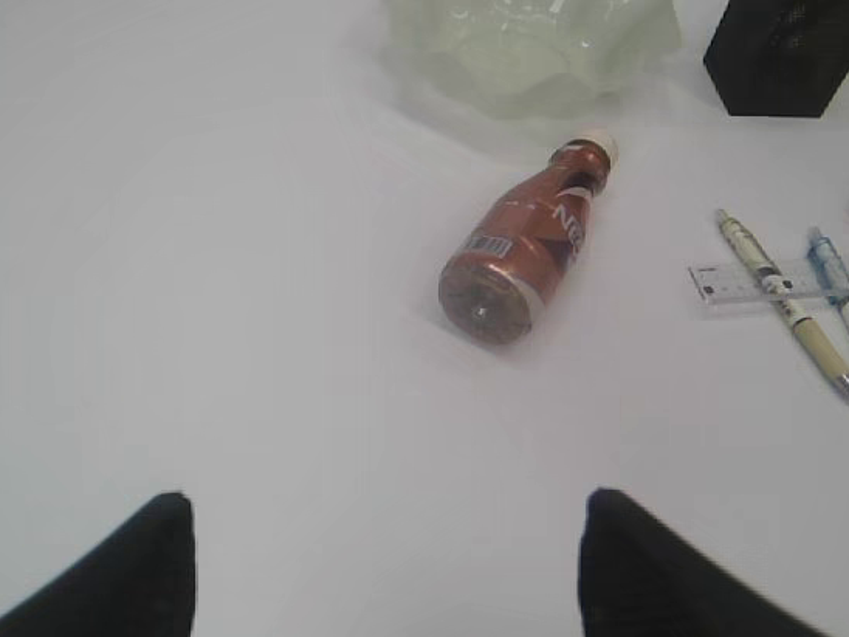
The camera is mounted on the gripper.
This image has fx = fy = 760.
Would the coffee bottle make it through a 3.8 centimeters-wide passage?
Nope
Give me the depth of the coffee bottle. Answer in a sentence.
Its depth is about 39.1 centimeters.
